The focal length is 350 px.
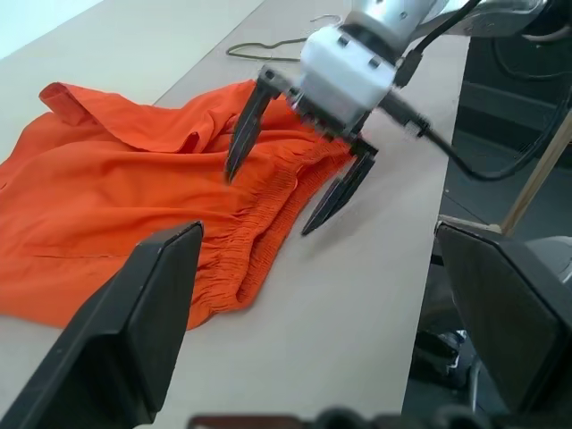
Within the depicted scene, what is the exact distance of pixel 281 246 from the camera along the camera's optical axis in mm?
306

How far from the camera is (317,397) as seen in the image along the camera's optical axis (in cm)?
23.0

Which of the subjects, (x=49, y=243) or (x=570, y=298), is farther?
(x=49, y=243)

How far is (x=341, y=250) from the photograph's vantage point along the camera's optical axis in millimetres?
296

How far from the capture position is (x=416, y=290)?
0.27 m

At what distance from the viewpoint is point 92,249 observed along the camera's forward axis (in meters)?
0.32

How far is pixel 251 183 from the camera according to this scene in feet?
1.10

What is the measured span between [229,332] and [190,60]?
467 mm

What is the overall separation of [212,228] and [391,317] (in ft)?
0.55

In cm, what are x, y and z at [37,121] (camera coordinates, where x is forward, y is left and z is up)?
(43.3, 30.9, 11.6)

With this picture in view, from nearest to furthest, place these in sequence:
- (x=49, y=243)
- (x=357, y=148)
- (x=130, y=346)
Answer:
(x=130, y=346)
(x=357, y=148)
(x=49, y=243)

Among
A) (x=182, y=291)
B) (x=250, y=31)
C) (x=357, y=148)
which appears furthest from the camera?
(x=250, y=31)

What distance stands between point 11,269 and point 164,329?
33.5 centimetres

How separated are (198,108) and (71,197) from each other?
172mm

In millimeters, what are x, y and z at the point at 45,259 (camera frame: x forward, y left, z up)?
(324, 224, -42)

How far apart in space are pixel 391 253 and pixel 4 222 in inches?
15.01

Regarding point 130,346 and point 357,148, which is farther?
point 357,148

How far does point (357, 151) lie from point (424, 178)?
0.11 m

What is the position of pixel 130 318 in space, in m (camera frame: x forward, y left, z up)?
(0.060, 0.027, -0.018)

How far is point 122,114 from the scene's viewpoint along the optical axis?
1.349 ft

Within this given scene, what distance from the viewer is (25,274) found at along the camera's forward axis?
31.4cm

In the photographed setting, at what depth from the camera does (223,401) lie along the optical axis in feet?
0.77

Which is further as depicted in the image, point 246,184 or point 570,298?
point 246,184
